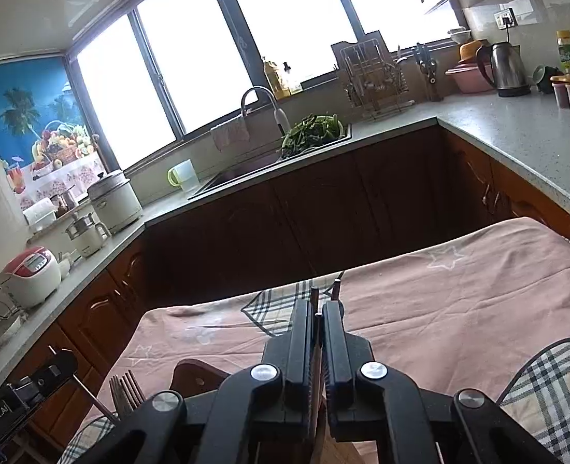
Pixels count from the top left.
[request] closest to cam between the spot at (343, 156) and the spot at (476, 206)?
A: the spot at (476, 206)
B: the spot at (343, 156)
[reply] A: the spot at (476, 206)
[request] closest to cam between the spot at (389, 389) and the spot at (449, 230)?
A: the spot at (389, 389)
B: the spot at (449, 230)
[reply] A: the spot at (389, 389)
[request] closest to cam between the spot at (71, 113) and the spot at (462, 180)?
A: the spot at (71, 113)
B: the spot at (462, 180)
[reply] B: the spot at (462, 180)
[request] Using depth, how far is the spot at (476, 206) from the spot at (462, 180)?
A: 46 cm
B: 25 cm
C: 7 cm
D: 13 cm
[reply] D: 13 cm
